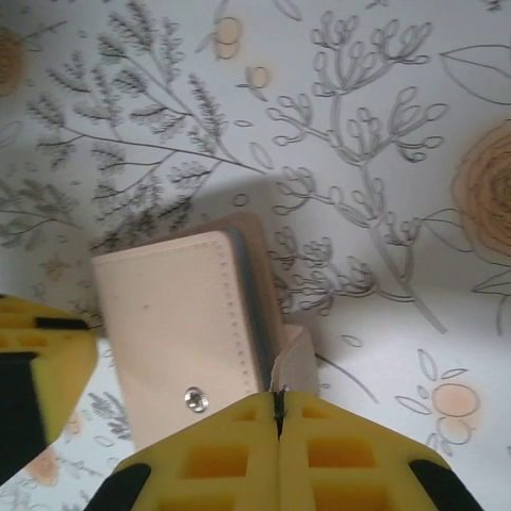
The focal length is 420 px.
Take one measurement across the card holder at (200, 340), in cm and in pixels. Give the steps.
True size ≈ 6.4 cm
Edge pixels: (113, 354), (277, 304)
Apparent size = √((277 − 113)² + (354 − 304)²) = 171 px
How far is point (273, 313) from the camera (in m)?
0.145
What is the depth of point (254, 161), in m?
0.144
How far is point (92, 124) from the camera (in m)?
0.172
